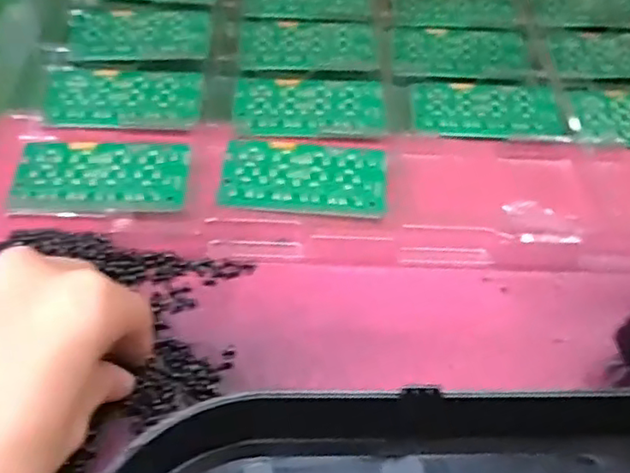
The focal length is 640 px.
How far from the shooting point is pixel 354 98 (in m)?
0.414

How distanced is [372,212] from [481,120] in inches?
4.53

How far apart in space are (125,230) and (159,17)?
196 mm

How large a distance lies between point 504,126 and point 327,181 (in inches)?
5.09

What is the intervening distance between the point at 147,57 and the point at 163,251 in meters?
0.164

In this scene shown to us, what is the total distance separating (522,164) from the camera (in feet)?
1.288

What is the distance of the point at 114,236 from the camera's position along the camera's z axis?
331mm

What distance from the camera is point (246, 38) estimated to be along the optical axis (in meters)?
0.453

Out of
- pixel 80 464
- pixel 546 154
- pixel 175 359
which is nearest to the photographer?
pixel 80 464

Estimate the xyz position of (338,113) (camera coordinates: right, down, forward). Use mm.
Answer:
(15, -78, 406)

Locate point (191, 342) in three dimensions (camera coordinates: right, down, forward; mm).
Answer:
(-58, 50, 301)

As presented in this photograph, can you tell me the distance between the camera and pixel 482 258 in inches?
13.56

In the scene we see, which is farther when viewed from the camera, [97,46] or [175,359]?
[97,46]

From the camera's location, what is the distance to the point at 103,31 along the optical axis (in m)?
0.443

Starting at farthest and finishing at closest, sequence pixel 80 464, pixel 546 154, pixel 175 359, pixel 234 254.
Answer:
pixel 546 154 > pixel 234 254 > pixel 175 359 > pixel 80 464

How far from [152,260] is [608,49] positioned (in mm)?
370

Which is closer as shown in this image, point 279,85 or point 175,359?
point 175,359

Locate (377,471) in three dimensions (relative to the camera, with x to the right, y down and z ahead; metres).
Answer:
(0.026, 0.098, 0.266)

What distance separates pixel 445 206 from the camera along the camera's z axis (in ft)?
1.185

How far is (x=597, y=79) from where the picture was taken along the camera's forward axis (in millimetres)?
449

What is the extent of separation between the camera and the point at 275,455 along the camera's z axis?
0.269 m

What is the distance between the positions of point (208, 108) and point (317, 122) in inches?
2.67

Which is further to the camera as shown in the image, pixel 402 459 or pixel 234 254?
pixel 234 254
